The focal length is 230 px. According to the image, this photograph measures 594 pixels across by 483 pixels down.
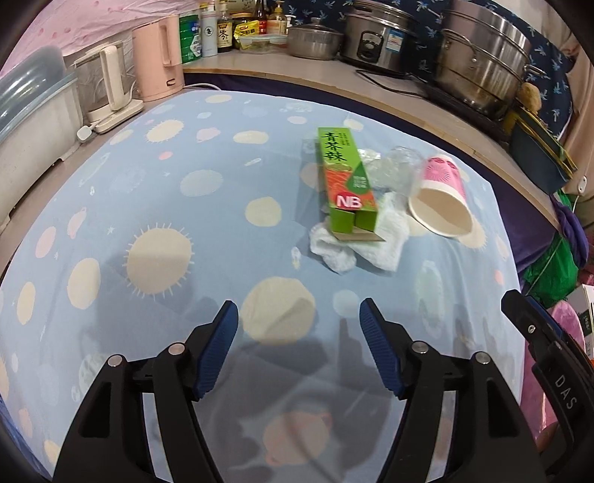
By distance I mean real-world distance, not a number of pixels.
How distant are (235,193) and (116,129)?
0.429 metres

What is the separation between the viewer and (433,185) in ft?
0.627

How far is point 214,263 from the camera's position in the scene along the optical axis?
0.173 m

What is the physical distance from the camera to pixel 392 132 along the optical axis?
337 mm

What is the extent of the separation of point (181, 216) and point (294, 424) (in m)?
0.194

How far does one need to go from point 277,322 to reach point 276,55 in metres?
0.784

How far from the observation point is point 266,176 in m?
0.237

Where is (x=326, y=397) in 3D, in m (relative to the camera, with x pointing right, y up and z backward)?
(0.020, -0.103, -0.126)

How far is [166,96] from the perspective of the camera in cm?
46.3

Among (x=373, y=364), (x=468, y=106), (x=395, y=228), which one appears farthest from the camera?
(x=468, y=106)

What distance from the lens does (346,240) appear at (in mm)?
175

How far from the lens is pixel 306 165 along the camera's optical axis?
254mm

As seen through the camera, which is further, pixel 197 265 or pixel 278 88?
pixel 278 88

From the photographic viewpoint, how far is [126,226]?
0.181m

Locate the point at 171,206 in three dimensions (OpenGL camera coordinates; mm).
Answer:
(-123, 34, -201)

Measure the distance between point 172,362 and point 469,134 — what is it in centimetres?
60.1

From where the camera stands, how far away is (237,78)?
1.512 ft

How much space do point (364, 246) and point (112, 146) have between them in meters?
0.395

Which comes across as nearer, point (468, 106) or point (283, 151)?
point (283, 151)

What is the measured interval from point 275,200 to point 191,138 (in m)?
0.172

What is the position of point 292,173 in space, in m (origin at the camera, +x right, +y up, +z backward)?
(-0.005, 0.073, -0.242)

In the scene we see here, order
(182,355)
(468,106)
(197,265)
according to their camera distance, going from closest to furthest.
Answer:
(182,355)
(197,265)
(468,106)

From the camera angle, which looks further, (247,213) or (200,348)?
(247,213)
